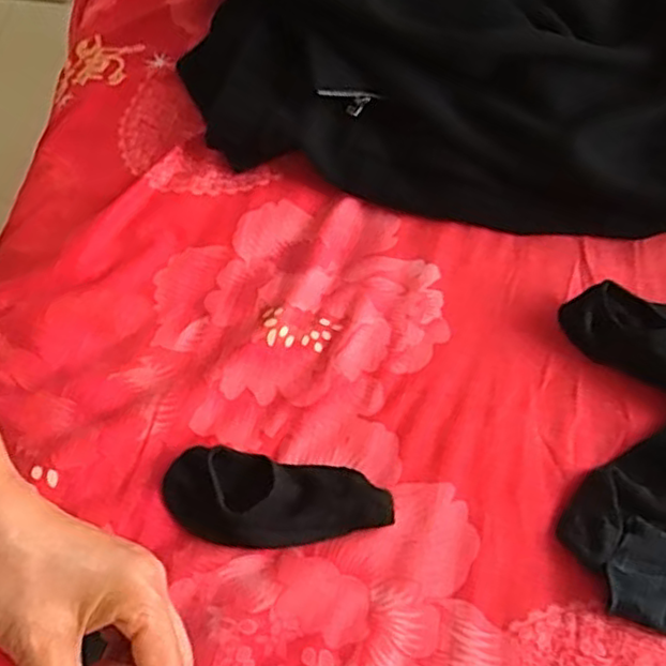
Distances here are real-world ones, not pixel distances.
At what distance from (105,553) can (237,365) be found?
0.957 ft

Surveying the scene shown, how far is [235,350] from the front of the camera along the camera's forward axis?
586 millimetres

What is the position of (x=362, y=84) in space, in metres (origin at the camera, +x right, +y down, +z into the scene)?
(0.027, -0.229, 0.654)

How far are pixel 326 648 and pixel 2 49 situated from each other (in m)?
1.77

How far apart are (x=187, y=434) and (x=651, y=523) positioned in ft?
1.15

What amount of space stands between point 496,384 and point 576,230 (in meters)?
0.18

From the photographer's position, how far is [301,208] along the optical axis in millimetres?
674

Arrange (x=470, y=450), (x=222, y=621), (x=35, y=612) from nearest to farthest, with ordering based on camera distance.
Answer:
(x=35, y=612) < (x=222, y=621) < (x=470, y=450)

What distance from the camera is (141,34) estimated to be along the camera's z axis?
79.7 cm

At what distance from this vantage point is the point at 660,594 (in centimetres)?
48.3

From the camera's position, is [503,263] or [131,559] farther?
[503,263]

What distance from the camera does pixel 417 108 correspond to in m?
0.66

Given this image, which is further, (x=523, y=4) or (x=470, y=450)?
(x=523, y=4)

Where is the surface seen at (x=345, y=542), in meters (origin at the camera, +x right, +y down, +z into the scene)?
(0.009, 0.151, 0.511)

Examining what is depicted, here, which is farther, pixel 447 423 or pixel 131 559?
pixel 447 423

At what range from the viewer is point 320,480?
52.3 centimetres

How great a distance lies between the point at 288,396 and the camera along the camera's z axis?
1.872 ft

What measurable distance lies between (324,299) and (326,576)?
0.23 m

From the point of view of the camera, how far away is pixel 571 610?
19.43 inches

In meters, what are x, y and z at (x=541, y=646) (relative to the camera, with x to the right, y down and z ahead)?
(0.141, 0.212, 0.481)

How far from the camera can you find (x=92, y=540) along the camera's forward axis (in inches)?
11.57

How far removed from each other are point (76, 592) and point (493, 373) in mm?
390

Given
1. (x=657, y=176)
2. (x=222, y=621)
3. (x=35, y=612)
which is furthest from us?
(x=657, y=176)
